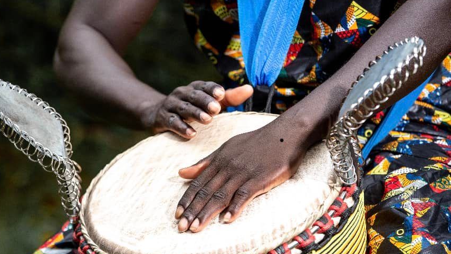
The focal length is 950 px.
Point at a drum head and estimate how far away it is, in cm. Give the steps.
Location: (158, 191)
Edges: (80, 216), (340, 187)
Apparent span = √((340 - 80)² + (216 - 187)²) = 262 px
True span ≈ 32.0 cm
Depth = focal length · true span / apparent span = 950 · 32.0 / 262 = 116.0 cm
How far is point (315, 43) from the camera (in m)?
1.420
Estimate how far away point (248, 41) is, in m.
1.432
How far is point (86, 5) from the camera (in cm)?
160.5
